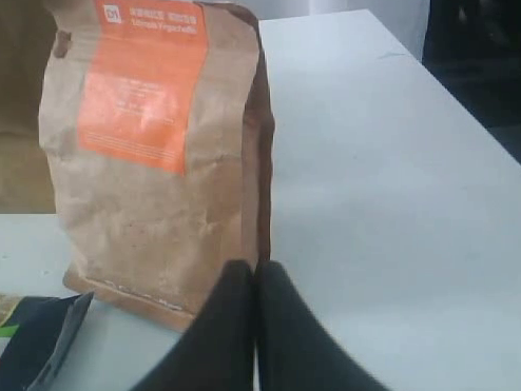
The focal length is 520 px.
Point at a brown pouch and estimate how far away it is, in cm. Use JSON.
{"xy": [157, 120], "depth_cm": 26.5}
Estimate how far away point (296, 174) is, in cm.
43.2
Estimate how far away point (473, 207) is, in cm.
38.5
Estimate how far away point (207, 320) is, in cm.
8.8
